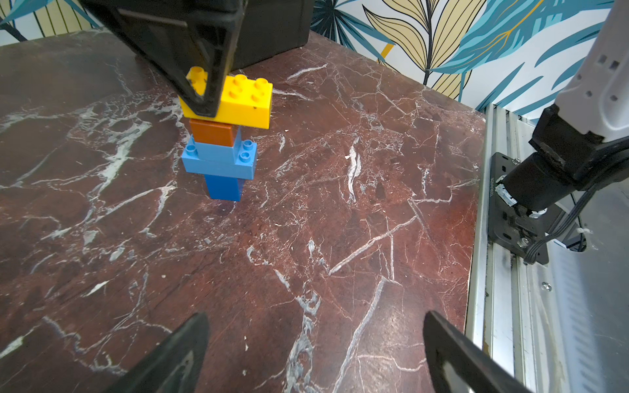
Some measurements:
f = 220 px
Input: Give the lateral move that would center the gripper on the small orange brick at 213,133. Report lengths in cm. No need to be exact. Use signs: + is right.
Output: -8
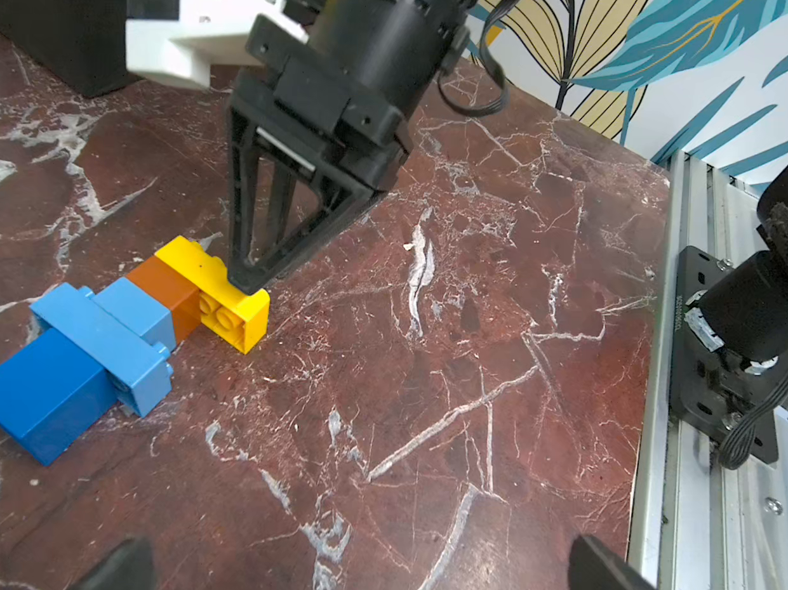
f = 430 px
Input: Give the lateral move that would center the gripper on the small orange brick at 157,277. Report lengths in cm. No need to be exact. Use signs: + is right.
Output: -11
